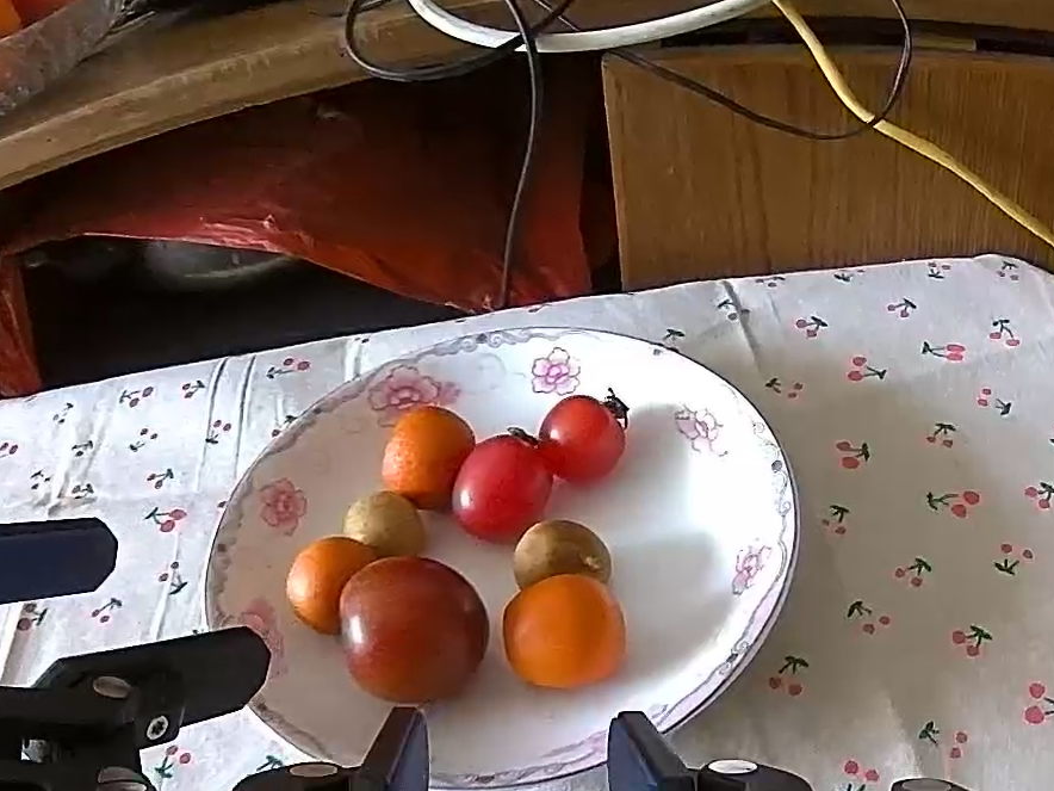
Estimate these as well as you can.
Estimate the dark tomato's real width, not how big it looks in the image. Use centimeters. Roughly is fine. Just the number.
Answer: 4
how far the dark tomato near x=413, y=628 from the cherry-print cloth near x=991, y=452
Use centimeters. Roughly is fine. Just the number.
Answer: 21
The dark tomato — depth? Use centimeters. Roughly is fine. Just the number.
Answer: 24
What's the distance from my viewpoint to the cherry-print cloth? Use centimeters. Roughly is fine. Just the number.
Answer: 28
